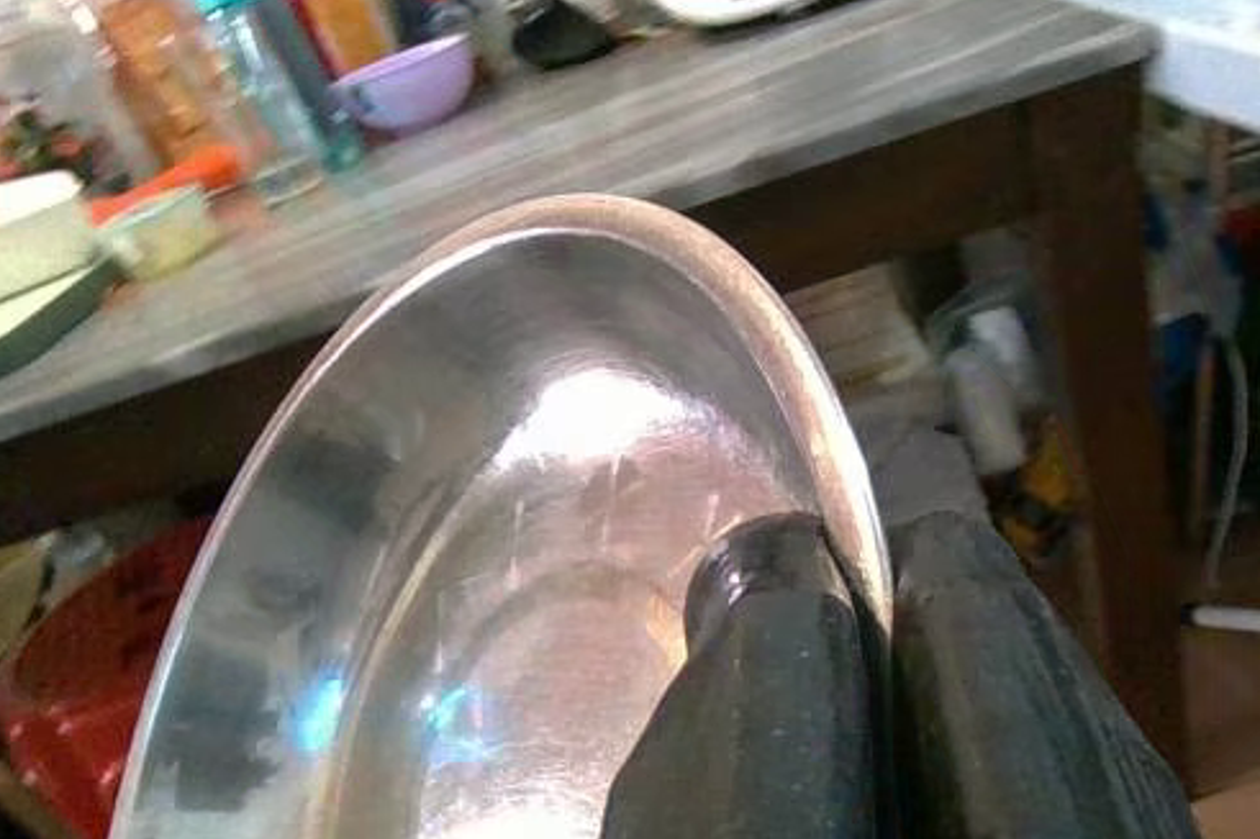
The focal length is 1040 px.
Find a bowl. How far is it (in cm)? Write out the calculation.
Position in the image: (406, 91)
Edges: (353, 112), (473, 65)
Apparent size = √((473 − 353)² + (112 − 65)²) = 129 px
True size ≈ 12.3 cm
Distance = focal length × true size ÷ apparent size = 1040 × 12.3 ÷ 129 = 99.2 cm
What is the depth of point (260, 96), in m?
0.856
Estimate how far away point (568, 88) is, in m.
0.937
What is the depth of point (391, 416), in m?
0.179
